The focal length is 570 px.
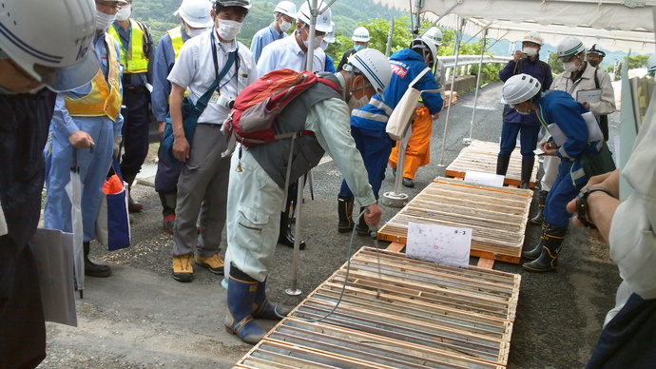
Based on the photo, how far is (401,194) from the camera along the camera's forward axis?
22.4ft

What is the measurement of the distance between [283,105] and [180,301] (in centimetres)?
160

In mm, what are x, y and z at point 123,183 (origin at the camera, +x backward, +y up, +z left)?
(-4332, 11, 1550)

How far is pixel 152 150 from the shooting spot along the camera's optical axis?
9.34 meters

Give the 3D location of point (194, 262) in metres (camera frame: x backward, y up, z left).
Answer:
(-4.54, -0.62, 1.06)

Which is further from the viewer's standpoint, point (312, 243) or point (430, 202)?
point (430, 202)

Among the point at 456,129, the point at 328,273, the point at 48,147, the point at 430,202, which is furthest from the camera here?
the point at 456,129

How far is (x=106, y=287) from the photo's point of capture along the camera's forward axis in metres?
3.91

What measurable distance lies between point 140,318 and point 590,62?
7.28 metres

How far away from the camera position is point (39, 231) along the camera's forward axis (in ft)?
6.18

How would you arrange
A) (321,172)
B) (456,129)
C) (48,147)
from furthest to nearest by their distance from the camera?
(456,129)
(321,172)
(48,147)

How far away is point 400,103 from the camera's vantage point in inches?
214

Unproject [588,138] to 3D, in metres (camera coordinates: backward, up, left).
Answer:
(-4.63, 0.37, -2.10)

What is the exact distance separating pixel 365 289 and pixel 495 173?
179 inches

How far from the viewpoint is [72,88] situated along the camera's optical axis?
1705 millimetres

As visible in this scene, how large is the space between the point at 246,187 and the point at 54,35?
1854 mm

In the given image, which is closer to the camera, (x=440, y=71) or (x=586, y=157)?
(x=586, y=157)

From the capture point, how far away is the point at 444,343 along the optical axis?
10.5 ft

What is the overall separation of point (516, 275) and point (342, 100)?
2.17 meters

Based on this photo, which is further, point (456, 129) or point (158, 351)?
point (456, 129)

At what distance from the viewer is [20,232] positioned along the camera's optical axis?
168 cm

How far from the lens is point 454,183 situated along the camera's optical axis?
706 centimetres

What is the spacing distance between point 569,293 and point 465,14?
4.21 metres
